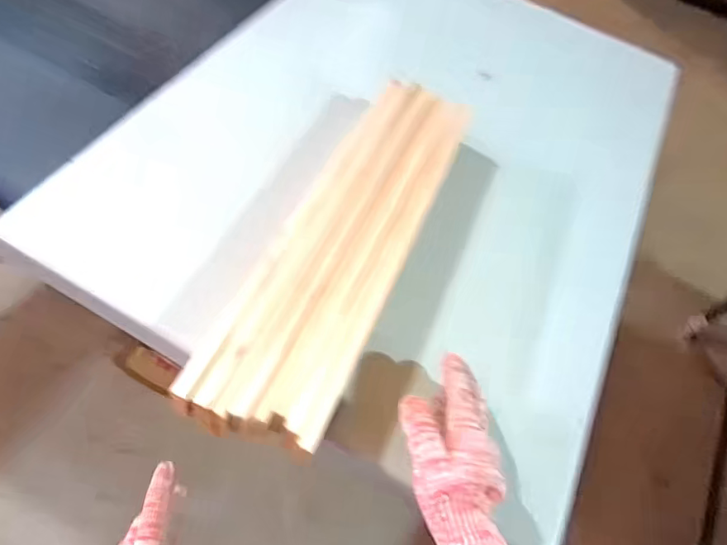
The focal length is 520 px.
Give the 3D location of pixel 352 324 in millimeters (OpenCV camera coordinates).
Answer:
(-11, 49, 493)

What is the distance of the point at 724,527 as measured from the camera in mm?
1785

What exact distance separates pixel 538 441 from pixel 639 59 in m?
0.810

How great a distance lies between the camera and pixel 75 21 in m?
0.910

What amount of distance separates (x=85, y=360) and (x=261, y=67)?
91.4 cm

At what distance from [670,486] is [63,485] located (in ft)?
4.947

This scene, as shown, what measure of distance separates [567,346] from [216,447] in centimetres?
82.0

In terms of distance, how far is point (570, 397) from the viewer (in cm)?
54.3

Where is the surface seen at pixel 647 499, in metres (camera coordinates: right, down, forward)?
(0.759, 0.612, 1.448)

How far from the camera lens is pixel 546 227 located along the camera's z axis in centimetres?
72.4

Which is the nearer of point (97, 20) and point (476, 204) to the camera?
point (476, 204)

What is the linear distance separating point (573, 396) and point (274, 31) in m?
0.650

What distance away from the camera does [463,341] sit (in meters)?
0.584

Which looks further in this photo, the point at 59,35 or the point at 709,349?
the point at 709,349

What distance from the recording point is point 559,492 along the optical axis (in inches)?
19.64

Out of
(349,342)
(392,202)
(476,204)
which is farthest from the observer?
(476,204)

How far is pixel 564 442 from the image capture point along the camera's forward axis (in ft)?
1.697

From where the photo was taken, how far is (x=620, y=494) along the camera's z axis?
5.002 feet

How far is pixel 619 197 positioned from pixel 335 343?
0.490m

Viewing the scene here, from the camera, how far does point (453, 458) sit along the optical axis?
1.383 feet

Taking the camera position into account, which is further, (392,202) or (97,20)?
(97,20)

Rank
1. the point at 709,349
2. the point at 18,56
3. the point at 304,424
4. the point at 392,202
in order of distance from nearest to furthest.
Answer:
the point at 304,424
the point at 392,202
the point at 18,56
the point at 709,349

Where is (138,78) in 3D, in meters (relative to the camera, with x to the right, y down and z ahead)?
(-0.445, -0.384, 0.993)
